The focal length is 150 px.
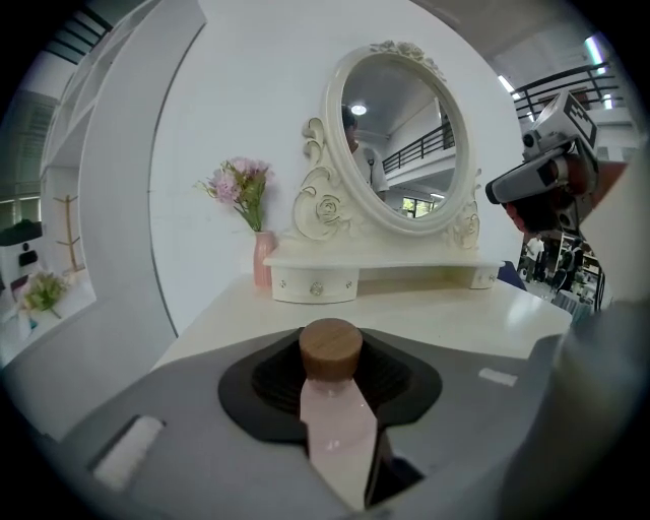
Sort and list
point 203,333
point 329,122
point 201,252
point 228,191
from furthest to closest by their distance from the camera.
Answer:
point 201,252
point 329,122
point 228,191
point 203,333

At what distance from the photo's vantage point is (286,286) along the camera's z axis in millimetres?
281

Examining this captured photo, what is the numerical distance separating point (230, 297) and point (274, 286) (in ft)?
0.385

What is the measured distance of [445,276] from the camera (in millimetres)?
444

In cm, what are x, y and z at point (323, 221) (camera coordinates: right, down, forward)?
(-0.9, -8.9, 36.1)

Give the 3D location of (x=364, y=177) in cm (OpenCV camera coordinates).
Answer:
(9.8, -21.9, 37.6)

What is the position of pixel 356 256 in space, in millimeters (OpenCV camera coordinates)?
(62, -5, 317)

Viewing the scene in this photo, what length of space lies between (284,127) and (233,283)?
42.3cm

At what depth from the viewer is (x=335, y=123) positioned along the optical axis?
0.300 meters

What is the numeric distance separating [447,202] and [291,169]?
1.620 feet

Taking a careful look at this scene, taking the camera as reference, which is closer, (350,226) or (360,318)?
(360,318)

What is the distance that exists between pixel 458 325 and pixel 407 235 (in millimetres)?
260

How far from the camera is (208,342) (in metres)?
0.177

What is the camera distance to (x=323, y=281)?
28.0 centimetres

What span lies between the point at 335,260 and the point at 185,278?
480 millimetres

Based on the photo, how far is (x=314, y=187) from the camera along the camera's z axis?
0.344m

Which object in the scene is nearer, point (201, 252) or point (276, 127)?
point (276, 127)

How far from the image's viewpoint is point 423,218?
400 mm

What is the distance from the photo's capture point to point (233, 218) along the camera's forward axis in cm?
35.1

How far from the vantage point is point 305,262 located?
0.261 m

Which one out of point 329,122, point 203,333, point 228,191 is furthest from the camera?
point 329,122

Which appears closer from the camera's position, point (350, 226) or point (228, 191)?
point (228, 191)

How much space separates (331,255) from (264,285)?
0.557ft
